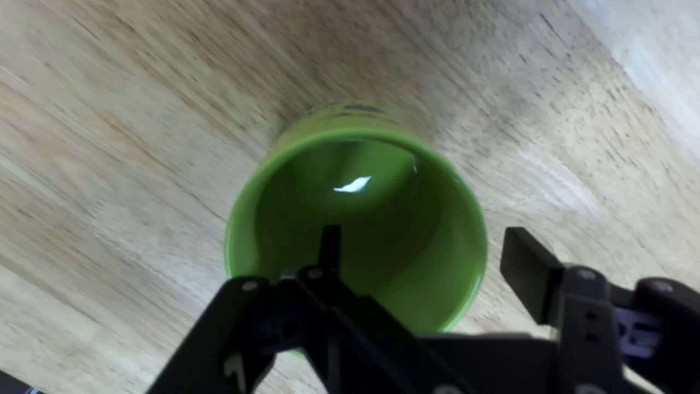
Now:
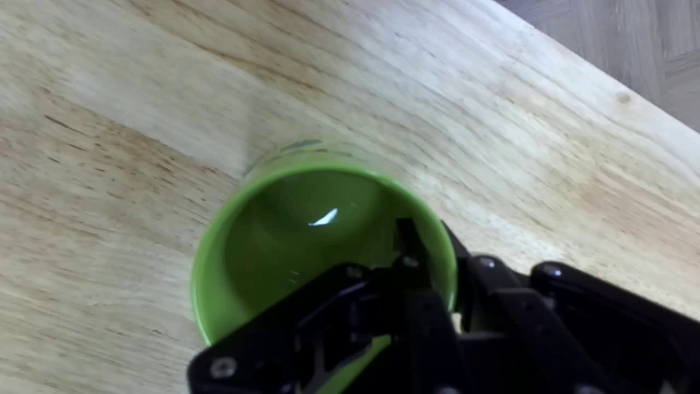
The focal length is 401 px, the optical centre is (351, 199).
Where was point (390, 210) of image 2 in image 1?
moved
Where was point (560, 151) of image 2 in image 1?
out of view
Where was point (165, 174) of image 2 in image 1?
[609, 101]
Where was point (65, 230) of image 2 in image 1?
[495, 129]
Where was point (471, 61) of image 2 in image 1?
out of view
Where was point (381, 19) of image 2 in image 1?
out of view
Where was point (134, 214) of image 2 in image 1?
[560, 132]
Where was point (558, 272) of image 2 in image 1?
on the gripper
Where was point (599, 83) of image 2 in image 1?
out of view
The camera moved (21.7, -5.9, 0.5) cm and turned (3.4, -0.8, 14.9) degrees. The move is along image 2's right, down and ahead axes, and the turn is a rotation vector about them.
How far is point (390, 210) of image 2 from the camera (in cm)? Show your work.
In image 1: it moved, so can't triangulate
Estimated depth ≈ 20.4 cm
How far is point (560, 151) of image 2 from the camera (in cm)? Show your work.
In image 1: out of view, so can't triangulate
Estimated depth ≈ 22.5 cm
